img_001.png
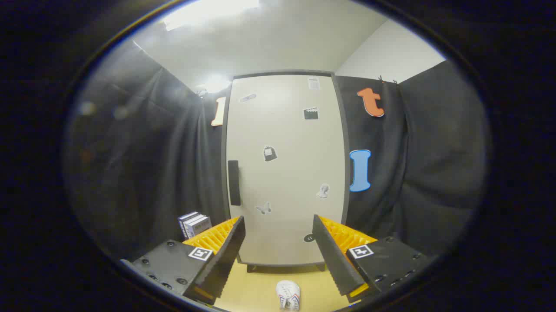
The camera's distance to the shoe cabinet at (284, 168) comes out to 35 cm.
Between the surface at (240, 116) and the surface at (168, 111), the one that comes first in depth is the surface at (240, 116).
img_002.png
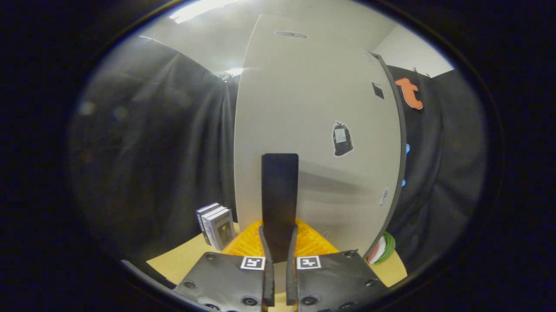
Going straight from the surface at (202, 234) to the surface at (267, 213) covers 82 cm.
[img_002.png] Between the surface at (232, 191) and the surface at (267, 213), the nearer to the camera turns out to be the surface at (267, 213).
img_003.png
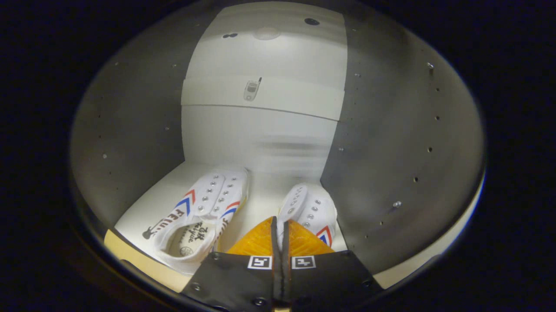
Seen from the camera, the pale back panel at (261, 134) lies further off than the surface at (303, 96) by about 4 cm.
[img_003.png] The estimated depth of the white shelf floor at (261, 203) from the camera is 23 cm.
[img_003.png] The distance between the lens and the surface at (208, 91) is 23 cm.
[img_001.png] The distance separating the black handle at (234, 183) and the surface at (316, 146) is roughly 23 cm.
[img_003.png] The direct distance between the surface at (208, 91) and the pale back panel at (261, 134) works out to 15 cm.
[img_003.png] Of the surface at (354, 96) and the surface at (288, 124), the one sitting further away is the surface at (288, 124).
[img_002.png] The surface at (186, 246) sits 45 cm from the camera.
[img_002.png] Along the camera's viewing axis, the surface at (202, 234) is 63 cm out.
